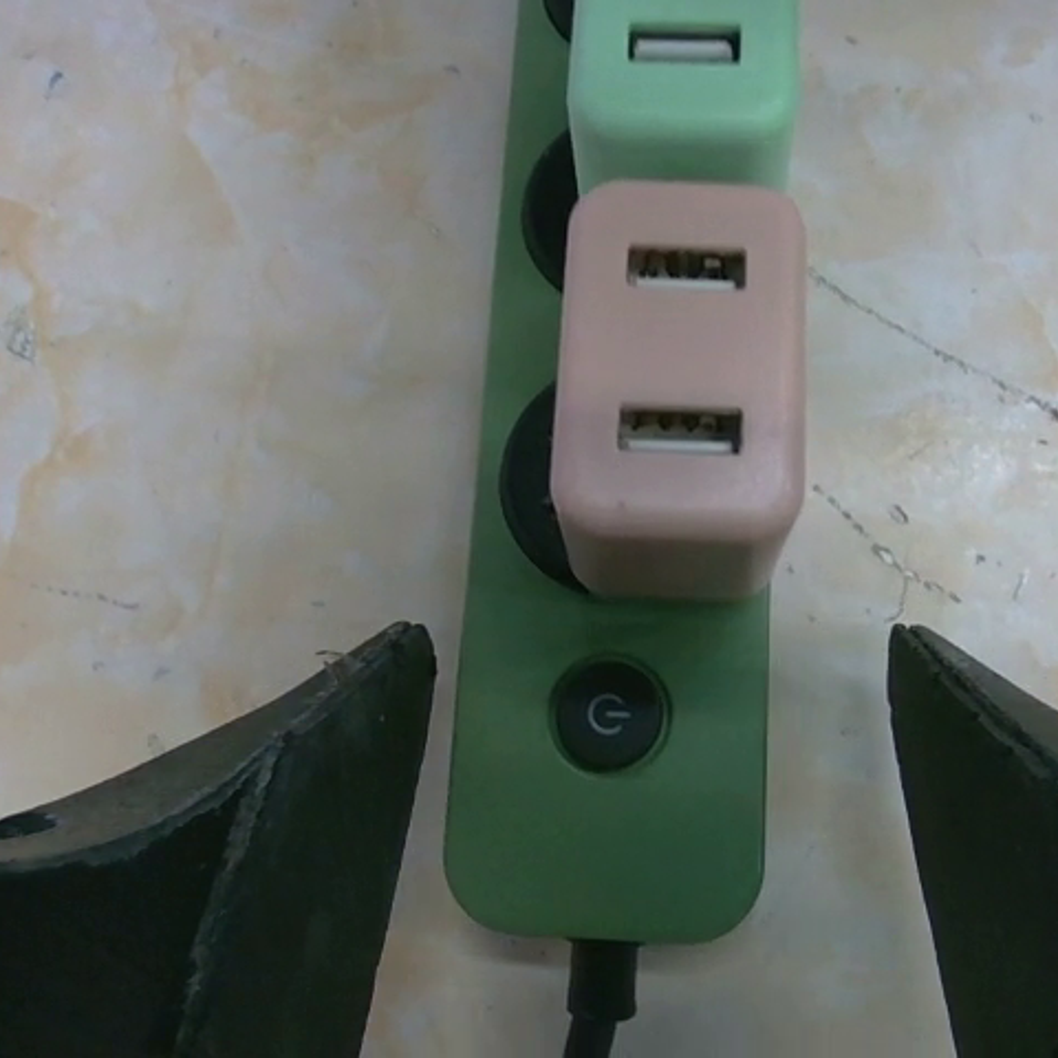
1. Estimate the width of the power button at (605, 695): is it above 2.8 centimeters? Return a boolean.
False
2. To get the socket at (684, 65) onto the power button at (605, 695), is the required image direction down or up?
Down
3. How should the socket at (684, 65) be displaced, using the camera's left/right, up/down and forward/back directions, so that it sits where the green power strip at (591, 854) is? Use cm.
Left by 1.2 centimeters, down by 9.6 centimeters and forward by 2.8 centimeters
